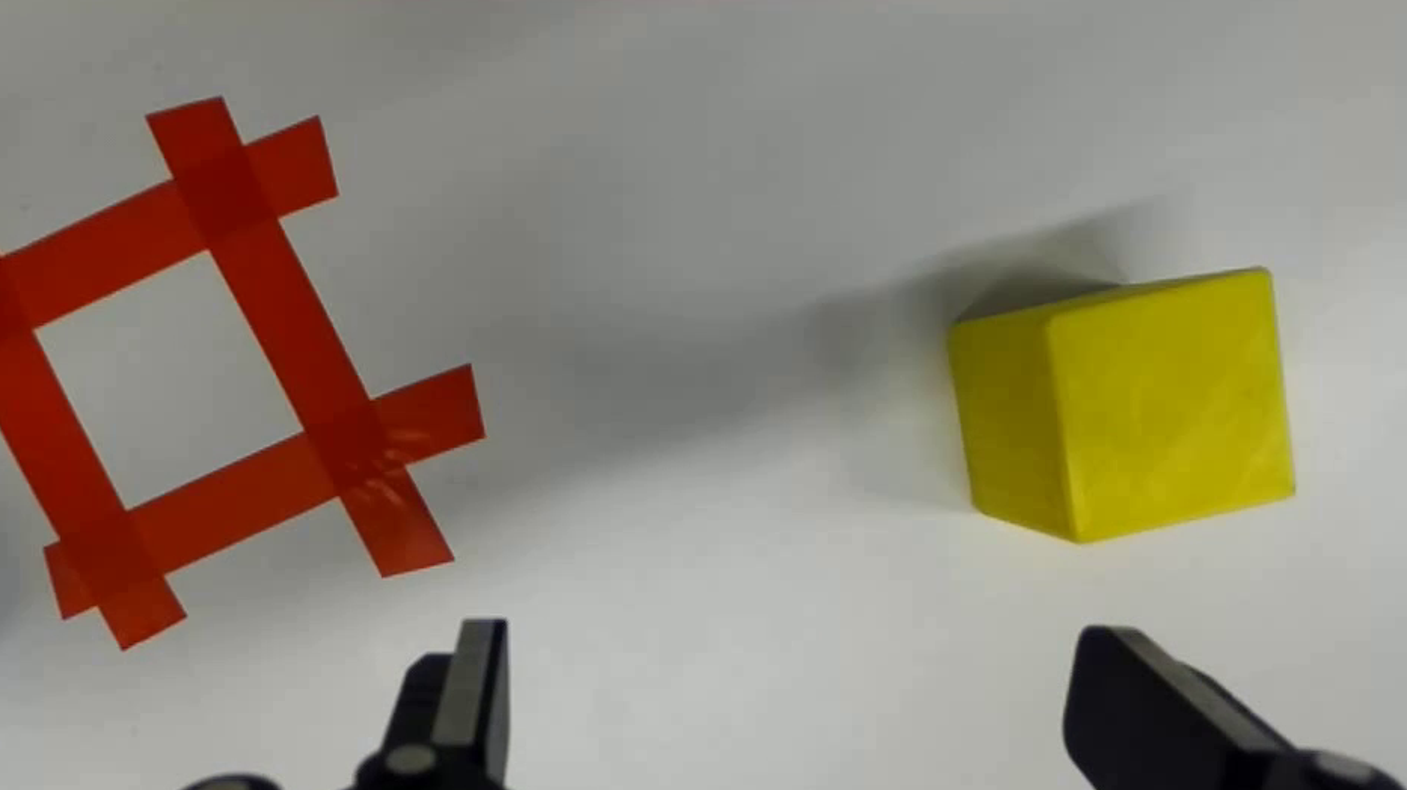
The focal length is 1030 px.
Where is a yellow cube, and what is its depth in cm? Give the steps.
Position in the image: (1118, 383)
Edges: (1105, 291), (1145, 528)
Apparent span = sqrt((1145 - 1105)**2 + (528 - 291)**2) = 240 px
True span ~ 5.1 cm
Depth = focal length * true span / apparent span = 1030 * 5.1 / 240 = 21.9 cm
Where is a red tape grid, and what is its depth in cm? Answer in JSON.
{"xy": [240, 183], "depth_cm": 24.5}
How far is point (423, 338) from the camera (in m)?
0.25
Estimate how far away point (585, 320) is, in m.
0.26
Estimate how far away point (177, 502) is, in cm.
25.6
